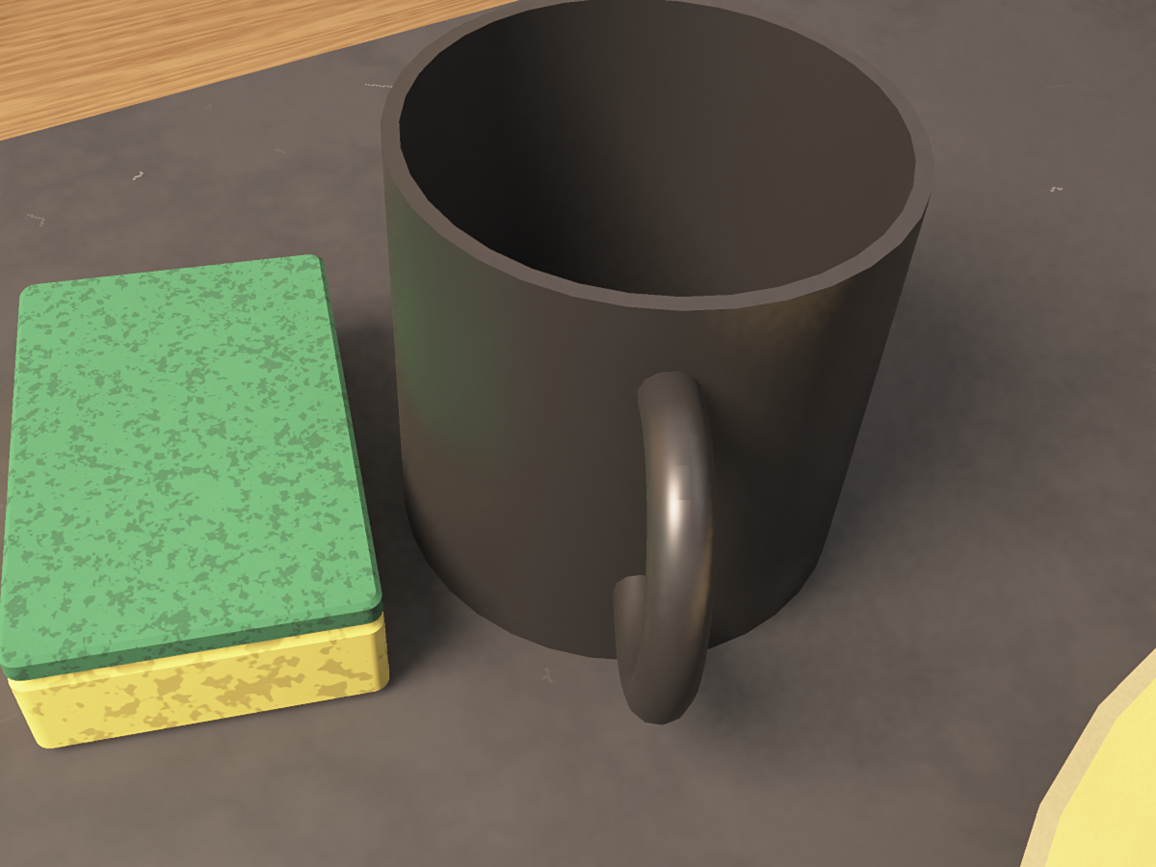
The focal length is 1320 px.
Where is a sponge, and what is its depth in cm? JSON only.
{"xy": [184, 504], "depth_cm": 23.5}
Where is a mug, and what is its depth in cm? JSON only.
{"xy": [570, 371], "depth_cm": 19.8}
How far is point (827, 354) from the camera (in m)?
0.205
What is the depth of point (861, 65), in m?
0.235
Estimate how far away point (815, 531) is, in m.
0.250
